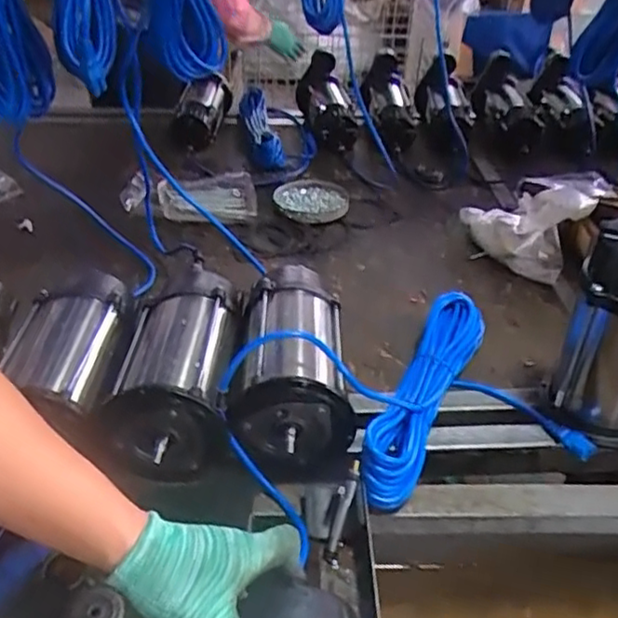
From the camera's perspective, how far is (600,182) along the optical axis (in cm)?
118.0

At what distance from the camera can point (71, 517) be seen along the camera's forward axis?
44.3 centimetres

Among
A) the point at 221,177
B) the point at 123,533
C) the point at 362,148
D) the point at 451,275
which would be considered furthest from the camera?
the point at 362,148

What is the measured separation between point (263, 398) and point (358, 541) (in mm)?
172

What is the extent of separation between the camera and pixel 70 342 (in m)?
0.738

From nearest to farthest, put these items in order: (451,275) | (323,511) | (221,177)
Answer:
1. (323,511)
2. (451,275)
3. (221,177)

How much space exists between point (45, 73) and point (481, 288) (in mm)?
704

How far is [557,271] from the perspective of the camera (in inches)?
40.58

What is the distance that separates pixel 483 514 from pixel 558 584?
17.8 cm

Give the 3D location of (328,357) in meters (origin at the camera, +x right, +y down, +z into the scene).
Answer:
(0.020, 0.052, 0.684)

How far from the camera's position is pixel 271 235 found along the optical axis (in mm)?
1164

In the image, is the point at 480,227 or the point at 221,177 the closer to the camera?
the point at 480,227

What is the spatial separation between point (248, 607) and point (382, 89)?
1118 mm

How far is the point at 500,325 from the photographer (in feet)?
3.175

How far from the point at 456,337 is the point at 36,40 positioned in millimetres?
663

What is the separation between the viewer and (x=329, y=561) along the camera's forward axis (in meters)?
0.651

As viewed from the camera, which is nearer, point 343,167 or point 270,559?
point 270,559

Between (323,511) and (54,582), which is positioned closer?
(323,511)

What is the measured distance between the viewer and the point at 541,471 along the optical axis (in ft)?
2.622

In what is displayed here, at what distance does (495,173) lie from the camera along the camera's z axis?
1.302m

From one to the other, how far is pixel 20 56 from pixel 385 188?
706 mm

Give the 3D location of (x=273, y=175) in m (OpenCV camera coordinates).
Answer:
(-0.071, -0.266, 1.277)

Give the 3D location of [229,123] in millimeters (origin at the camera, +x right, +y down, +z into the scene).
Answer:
(-186, -435, 1501)
